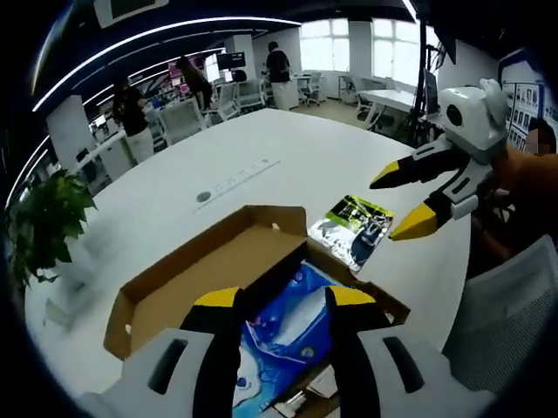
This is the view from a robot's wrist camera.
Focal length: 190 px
estimated depth of the shoe box at [175, 279]: 25.1 centimeters.
pixel [318, 181] distance to camera: 44.7 centimeters.
pixel [372, 84] distance from lens: 331.2 centimeters.
the white table at [218, 148] depth estimate: 65.2 centimeters.
farther from lens, pixel [271, 131] or the blue pack at [288, 332]: Pixel [271, 131].
